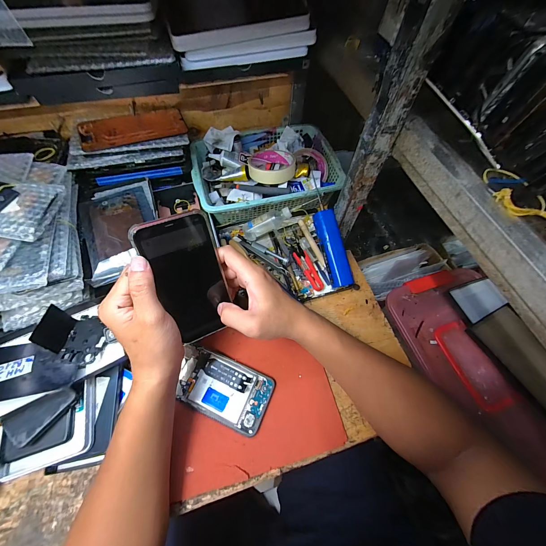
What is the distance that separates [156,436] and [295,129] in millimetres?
564

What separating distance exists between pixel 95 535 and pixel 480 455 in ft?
1.23

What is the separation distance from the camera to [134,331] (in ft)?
0.79

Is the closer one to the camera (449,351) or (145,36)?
(145,36)

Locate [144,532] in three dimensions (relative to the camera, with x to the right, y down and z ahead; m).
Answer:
(-0.125, 0.252, 0.243)

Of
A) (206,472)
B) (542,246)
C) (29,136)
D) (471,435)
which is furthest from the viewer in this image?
(29,136)

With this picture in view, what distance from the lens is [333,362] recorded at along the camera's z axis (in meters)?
0.30

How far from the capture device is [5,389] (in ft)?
0.98

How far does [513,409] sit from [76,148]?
0.74 m

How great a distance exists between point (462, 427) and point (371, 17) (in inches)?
20.02

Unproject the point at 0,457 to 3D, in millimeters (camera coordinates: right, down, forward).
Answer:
(-314, 213, 289)

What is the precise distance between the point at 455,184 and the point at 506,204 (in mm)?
44

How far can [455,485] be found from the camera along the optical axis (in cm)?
25.6

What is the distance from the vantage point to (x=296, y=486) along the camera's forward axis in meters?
0.49

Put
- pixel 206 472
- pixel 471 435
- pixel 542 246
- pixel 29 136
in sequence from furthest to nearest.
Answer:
pixel 29 136
pixel 206 472
pixel 471 435
pixel 542 246

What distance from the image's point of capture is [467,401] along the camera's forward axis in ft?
1.24

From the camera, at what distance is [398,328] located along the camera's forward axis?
1.447 ft

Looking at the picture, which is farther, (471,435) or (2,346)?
(2,346)

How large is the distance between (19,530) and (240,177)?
0.56 metres

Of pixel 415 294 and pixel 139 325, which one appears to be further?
pixel 415 294

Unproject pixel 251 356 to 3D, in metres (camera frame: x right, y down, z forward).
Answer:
(-0.033, 0.126, 0.378)

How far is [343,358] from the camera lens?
297 mm

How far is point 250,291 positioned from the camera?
286 millimetres
